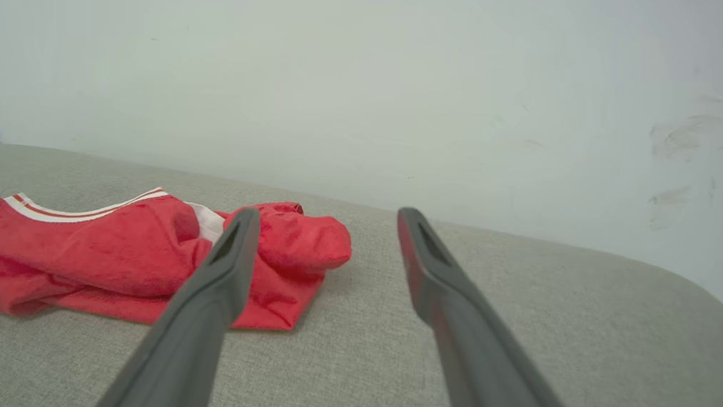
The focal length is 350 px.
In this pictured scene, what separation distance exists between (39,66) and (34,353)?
75.5 centimetres

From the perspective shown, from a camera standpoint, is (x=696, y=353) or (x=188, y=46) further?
(x=188, y=46)

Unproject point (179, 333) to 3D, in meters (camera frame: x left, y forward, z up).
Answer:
(0.036, 0.065, -0.026)

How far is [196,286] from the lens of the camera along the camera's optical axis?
0.246 feet

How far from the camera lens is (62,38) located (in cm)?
60.5

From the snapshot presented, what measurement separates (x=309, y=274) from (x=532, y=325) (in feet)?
0.610

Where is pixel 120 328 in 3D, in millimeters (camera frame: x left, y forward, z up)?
(171, 228, -90)

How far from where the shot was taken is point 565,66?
49.4 centimetres

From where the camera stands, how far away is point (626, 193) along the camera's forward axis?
556mm

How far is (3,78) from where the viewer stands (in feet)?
2.228

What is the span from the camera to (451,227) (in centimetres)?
43.4

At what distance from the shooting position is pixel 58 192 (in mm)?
373

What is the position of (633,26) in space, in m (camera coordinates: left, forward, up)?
(-0.345, 0.461, 0.226)

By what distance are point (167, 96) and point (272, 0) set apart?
0.278 m

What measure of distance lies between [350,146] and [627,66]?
1.307 feet

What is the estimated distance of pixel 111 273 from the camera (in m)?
0.221

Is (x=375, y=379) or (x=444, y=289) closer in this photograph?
(x=444, y=289)

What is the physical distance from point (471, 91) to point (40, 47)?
84.2cm

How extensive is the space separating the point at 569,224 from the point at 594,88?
213 mm

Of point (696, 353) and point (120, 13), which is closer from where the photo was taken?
point (696, 353)

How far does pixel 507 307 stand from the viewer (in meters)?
0.311

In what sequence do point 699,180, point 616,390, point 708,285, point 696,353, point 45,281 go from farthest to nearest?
point 708,285 > point 699,180 > point 696,353 > point 616,390 > point 45,281

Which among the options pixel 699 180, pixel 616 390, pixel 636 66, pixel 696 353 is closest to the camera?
pixel 616 390
